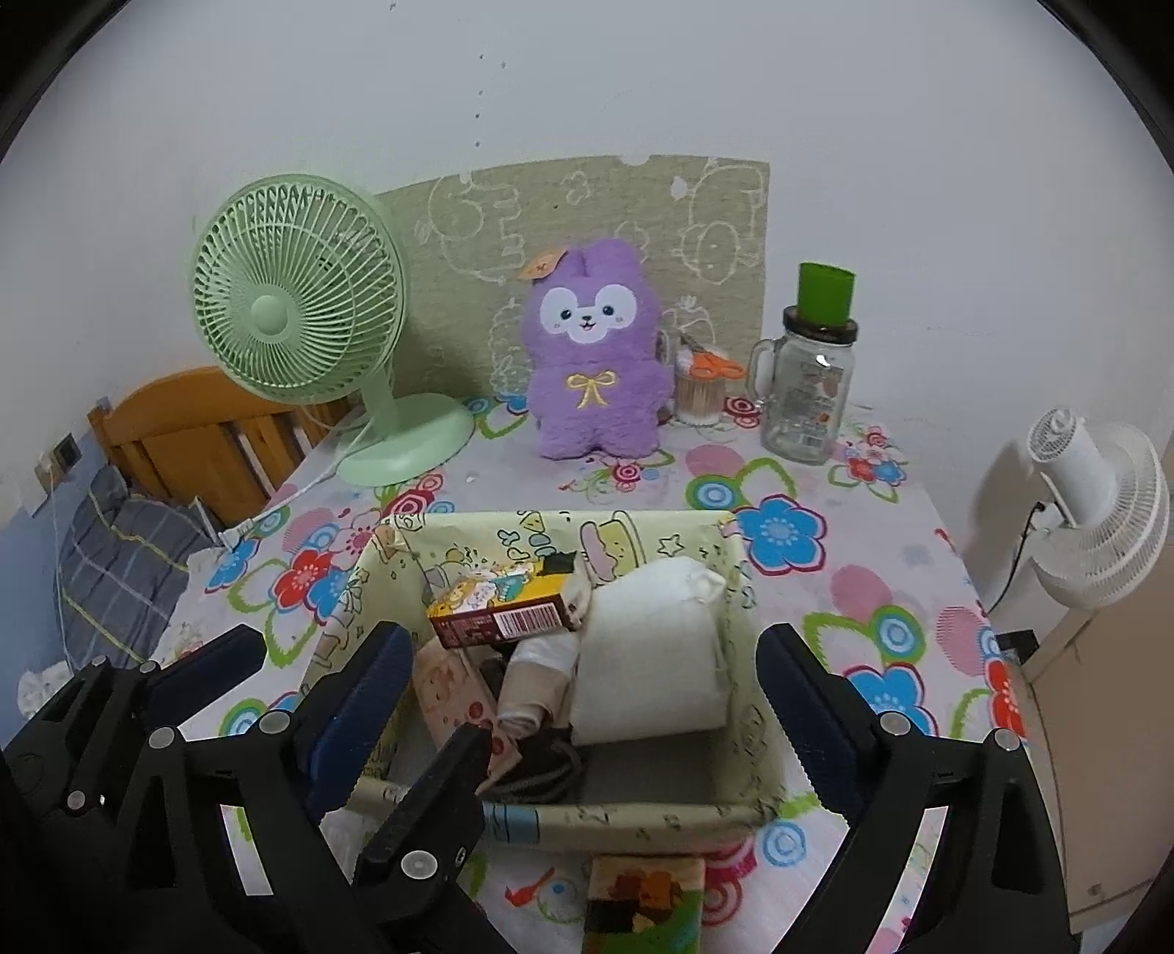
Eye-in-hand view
Is the statement that the white roll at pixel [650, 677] outsizes the purple plush toy in real life untrue?
yes
Reading the picture as a north-up map, is the purple plush toy further north than the white roll?
yes
From one position equally far from both, which of the white roll or the purple plush toy would still fit entirely in the frame at a tighter zoom?
the white roll
If a flash went off at the camera, which object would its light reach last, the purple plush toy or the white roll?
the purple plush toy
